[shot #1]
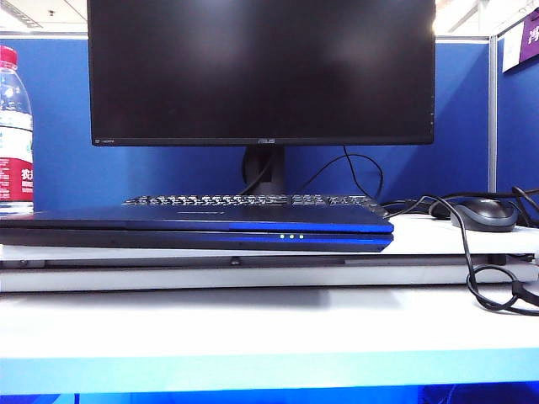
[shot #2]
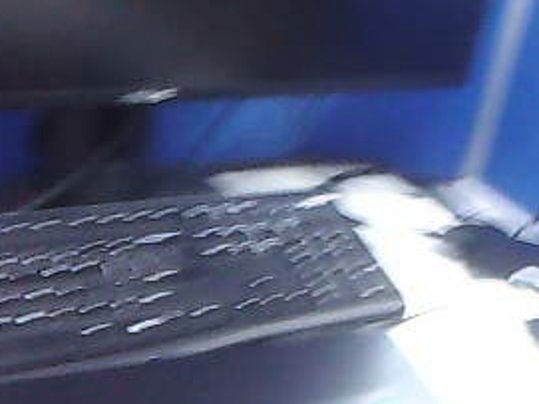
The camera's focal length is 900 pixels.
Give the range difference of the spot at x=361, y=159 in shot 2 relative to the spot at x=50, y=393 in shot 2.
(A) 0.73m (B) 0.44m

(B) 0.44m

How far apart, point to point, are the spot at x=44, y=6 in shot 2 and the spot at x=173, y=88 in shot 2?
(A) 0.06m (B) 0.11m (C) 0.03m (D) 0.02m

(B) 0.11m

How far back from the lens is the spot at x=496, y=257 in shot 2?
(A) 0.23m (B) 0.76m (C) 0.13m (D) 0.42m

(B) 0.76m

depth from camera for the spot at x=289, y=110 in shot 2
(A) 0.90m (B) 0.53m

(A) 0.90m

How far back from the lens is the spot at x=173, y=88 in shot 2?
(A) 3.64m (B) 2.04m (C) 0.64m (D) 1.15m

(C) 0.64m

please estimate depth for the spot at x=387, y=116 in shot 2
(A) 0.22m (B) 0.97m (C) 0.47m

(B) 0.97m

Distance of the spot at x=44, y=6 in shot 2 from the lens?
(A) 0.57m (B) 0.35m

(A) 0.57m

